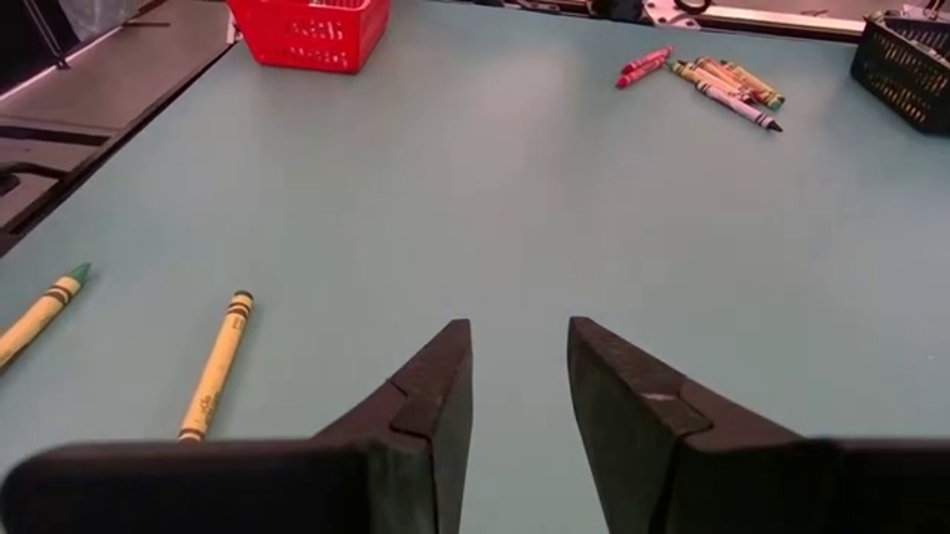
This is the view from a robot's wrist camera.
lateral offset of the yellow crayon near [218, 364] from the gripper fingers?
left by 11.3 cm
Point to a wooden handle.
I can't see the wooden handle here.
